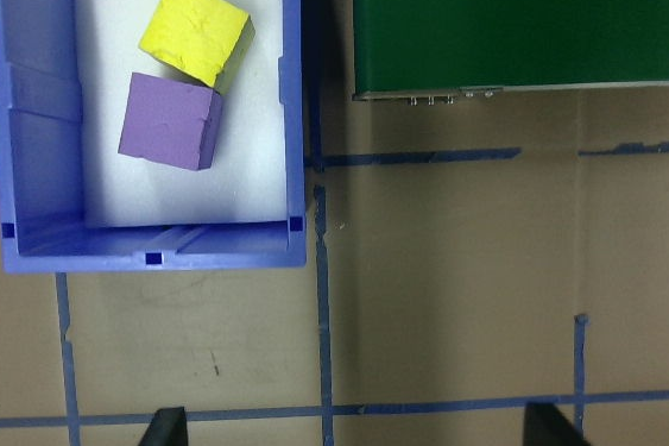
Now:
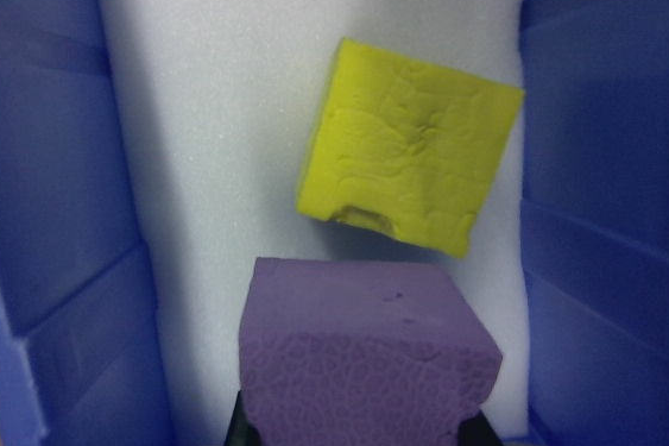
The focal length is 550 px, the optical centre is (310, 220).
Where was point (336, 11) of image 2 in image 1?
out of view
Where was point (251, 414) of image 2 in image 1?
on the gripper
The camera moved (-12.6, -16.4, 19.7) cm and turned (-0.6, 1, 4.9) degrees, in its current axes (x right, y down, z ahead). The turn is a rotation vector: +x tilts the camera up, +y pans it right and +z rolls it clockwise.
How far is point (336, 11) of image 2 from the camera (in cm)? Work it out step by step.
Match in image 1: out of view, so can't triangulate
Depth by eye ~ 22.5 cm
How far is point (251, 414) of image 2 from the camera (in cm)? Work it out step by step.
Match in image 1: it moves with the camera, so can't triangulate
Depth by eye ~ 12.9 cm
